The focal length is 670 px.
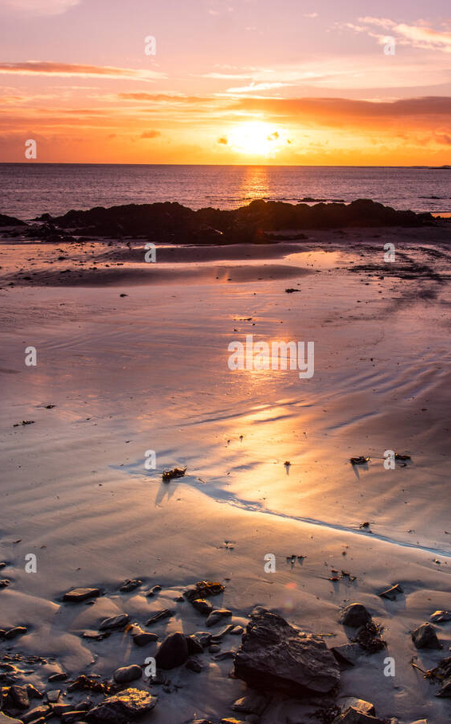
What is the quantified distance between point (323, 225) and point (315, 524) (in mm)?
34841

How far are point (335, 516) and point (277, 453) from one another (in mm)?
1897

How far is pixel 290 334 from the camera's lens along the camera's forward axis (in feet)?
49.9

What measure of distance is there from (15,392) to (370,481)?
252 inches

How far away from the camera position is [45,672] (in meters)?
4.59

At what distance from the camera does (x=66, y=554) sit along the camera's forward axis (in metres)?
6.15

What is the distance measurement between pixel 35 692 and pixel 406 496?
4505 mm

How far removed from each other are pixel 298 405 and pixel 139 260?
62.0ft

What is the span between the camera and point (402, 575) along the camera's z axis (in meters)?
5.72

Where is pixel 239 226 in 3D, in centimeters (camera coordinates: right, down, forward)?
(80, -741, 3740)

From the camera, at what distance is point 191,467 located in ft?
26.6

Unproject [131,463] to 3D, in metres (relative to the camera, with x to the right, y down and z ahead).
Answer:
(-1.14, 1.24, 8.24)

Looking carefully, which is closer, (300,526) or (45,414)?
(300,526)

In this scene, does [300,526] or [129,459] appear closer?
[300,526]

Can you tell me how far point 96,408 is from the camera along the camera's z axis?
1059 cm

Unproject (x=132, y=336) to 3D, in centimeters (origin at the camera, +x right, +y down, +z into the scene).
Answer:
(-207, -56, 1533)

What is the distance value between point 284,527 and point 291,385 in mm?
5322

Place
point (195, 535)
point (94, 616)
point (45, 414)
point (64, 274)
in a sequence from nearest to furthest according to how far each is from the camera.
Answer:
point (94, 616), point (195, 535), point (45, 414), point (64, 274)

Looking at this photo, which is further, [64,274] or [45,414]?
[64,274]

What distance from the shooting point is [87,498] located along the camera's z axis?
285 inches

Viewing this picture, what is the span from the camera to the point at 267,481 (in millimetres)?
7751

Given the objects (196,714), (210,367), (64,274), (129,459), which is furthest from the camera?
(64,274)

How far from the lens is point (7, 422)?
9835 millimetres
